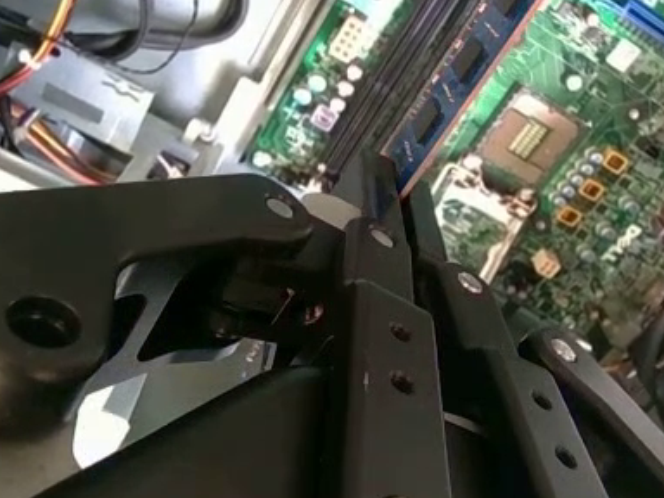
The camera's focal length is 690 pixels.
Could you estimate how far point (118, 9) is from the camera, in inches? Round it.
I'd estimate 13 inches.

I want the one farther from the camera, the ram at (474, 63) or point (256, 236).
My answer is the ram at (474, 63).

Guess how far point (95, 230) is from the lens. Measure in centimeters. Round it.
It's about 8 centimeters away.

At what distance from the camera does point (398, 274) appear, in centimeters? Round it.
The depth is 11 centimeters.

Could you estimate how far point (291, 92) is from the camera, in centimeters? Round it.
Looks like 34 centimeters.

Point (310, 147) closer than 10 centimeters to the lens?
no

